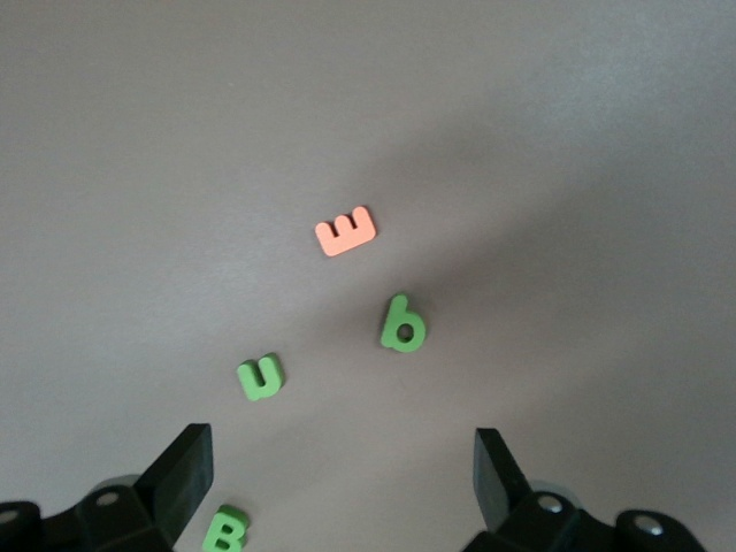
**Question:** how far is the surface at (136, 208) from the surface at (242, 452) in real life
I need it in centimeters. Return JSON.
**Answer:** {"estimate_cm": 16.6}

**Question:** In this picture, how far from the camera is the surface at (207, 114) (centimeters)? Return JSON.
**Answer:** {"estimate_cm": 25.7}

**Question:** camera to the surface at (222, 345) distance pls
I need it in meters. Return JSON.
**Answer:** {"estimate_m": 0.277}

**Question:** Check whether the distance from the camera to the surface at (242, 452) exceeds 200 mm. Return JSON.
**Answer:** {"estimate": true}

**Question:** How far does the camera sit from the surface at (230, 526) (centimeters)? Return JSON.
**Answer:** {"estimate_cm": 28.9}

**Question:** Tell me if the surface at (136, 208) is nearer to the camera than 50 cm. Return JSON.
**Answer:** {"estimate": true}

